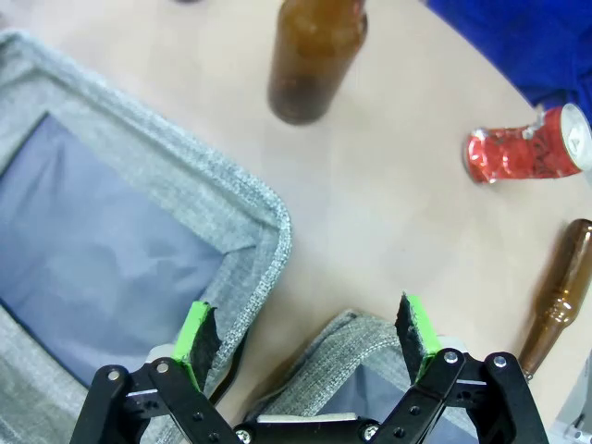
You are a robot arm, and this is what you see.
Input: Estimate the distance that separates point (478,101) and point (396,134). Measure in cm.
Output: Roughly 11.7cm
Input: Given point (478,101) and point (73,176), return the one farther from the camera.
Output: Point (478,101)
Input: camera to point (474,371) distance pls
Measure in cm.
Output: Roughly 9.1cm
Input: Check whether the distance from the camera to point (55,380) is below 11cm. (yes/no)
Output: No
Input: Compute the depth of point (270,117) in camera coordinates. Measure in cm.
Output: Roughly 27.0cm
